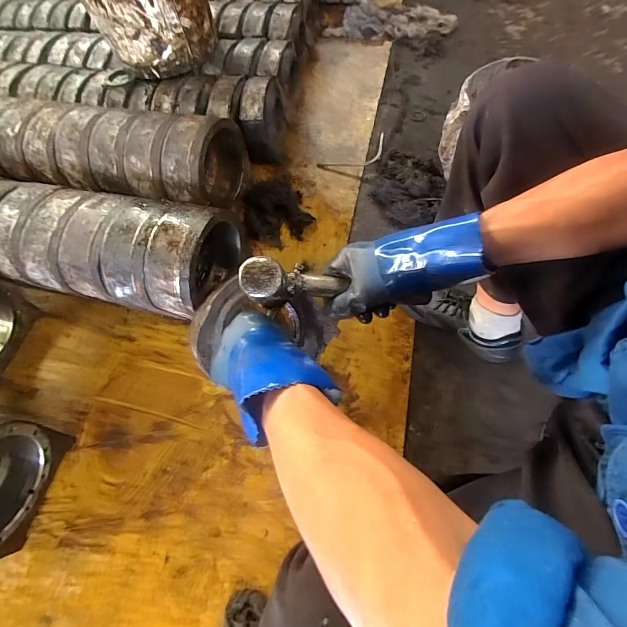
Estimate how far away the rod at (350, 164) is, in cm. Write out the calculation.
Edge pixels: (317, 167), (384, 134)
Physical size ≈ 21.2 cm
Apparent size = √((384 - 317)² + (167 - 134)²) = 75 px
Focal length ≈ 360 px
Distance = focal length · physical size / apparent size = 360 · 21.2 / 75 = 101.8 cm
